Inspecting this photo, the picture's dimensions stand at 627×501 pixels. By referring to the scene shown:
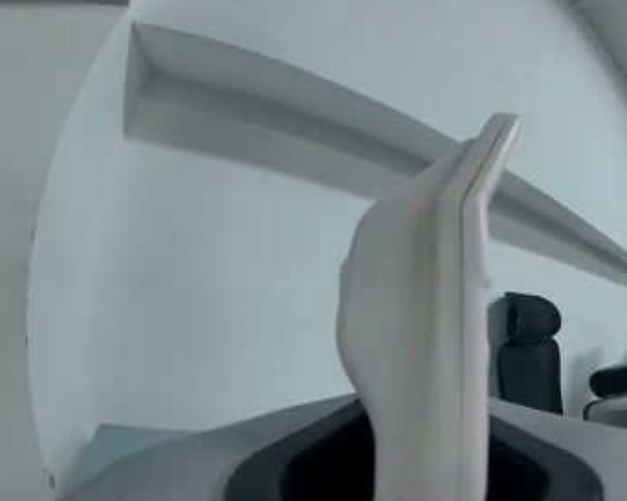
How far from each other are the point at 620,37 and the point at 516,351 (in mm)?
2582

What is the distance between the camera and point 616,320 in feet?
3.625

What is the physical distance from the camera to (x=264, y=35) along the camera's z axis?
450 mm

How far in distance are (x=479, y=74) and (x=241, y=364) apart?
3.061 feet

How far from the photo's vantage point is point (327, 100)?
547 millimetres

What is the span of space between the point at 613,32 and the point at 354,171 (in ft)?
8.227

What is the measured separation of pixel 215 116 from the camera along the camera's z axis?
1.937ft

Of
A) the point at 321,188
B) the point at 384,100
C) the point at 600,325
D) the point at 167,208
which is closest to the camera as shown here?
the point at 384,100

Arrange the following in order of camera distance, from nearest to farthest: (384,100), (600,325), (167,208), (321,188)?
(384,100) → (167,208) → (321,188) → (600,325)

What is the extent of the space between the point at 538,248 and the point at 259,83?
109.6 cm

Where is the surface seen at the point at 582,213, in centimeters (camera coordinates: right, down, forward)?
(100.0, -15.4, 72.2)

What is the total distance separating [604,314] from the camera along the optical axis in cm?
103.5

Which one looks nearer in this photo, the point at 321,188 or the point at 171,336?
the point at 171,336

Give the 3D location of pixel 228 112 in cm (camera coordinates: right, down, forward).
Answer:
(-19.8, -29.5, 59.7)

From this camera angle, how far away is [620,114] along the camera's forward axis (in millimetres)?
1021

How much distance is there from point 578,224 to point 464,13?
93.9cm

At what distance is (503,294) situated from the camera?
782 mm

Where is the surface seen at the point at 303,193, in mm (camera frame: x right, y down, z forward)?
(-25, -127, 631)

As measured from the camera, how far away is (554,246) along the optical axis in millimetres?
889

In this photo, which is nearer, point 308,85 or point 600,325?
point 308,85

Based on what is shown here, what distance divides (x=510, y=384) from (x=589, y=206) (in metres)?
0.831

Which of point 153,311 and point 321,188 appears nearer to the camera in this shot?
point 153,311

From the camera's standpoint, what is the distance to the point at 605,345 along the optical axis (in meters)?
1.041
